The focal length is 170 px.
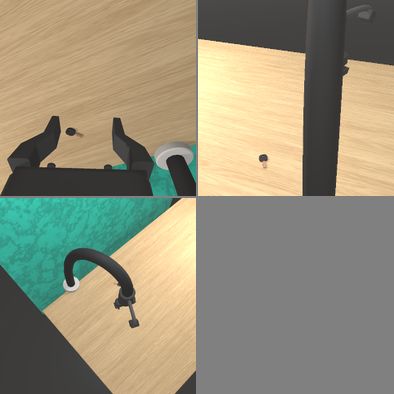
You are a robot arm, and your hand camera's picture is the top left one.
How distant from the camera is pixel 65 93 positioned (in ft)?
1.09

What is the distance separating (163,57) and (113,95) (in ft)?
0.36

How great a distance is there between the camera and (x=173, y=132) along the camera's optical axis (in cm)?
39.4

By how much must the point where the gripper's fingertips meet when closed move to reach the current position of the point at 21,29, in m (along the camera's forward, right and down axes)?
(0.111, -0.106, -0.128)

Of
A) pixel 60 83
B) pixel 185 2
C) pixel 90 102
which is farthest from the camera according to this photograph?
pixel 90 102

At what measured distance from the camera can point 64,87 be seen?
0.32 metres

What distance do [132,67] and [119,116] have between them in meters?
0.12

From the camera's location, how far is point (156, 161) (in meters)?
0.43

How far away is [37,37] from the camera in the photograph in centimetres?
27.0

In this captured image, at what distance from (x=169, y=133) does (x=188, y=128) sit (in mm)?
43

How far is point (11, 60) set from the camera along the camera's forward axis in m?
0.29

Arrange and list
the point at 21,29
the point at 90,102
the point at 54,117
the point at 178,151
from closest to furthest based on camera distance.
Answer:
the point at 54,117
the point at 21,29
the point at 90,102
the point at 178,151

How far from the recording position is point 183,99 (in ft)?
1.12

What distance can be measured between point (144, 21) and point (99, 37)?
7.1 cm

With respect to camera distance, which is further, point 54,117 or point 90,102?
point 90,102

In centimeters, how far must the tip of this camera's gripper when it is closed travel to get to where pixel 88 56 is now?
16.5

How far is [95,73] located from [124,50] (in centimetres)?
6.5

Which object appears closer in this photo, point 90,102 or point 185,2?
point 185,2

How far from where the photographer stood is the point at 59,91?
0.33 m

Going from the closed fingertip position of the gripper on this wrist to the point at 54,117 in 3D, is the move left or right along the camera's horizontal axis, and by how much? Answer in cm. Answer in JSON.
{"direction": "left", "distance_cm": 2.7}

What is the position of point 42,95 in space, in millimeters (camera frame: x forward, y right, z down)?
(335, -108, -4)

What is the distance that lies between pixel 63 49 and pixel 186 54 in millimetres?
203

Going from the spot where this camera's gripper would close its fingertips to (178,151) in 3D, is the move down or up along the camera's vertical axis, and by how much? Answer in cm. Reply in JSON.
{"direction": "down", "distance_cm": 10.0}

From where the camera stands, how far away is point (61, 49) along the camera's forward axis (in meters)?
0.28

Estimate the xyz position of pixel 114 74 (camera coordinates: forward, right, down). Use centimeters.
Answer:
(30.8, 3.0, -4.2)

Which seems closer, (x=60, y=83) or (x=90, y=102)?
(x=60, y=83)

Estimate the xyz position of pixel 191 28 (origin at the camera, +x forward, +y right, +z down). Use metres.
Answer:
(0.263, 0.142, -0.106)
